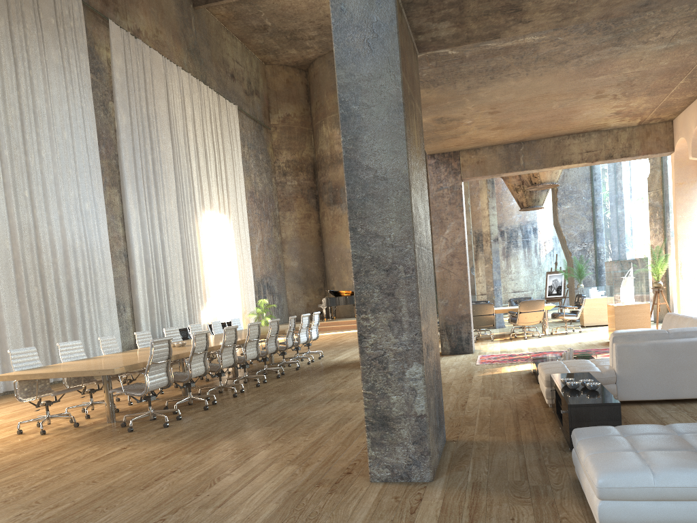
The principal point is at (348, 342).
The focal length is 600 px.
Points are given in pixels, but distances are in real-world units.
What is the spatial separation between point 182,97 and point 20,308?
378 inches

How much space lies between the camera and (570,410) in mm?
4500

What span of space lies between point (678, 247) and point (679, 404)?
5.92 metres

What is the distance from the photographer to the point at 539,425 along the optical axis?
215 inches

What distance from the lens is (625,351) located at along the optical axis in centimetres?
591

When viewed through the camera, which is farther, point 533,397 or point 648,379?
point 533,397

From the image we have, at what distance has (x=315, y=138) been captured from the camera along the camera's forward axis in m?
26.8

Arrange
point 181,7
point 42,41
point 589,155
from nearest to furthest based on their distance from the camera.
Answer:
point 589,155, point 42,41, point 181,7

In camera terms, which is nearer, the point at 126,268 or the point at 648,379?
the point at 648,379

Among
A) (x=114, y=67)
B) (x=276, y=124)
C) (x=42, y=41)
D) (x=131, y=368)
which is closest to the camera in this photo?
(x=131, y=368)

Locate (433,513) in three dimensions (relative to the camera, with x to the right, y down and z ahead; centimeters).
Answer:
(51, 101, 355)

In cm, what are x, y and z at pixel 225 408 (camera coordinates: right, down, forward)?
(-160, 86, 780)

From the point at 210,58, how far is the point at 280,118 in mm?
5785

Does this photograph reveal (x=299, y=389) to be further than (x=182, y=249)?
No

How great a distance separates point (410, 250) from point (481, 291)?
2134 centimetres

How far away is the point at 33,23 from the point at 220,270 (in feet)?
29.8

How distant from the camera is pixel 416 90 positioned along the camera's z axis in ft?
15.3

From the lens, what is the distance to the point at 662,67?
7580 millimetres

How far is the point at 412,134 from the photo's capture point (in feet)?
13.9

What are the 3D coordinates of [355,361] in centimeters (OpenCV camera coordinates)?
(14, 38, 1199)

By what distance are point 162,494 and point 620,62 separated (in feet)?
23.3

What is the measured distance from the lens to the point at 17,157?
38.6 feet

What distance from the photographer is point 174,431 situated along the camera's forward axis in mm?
6591
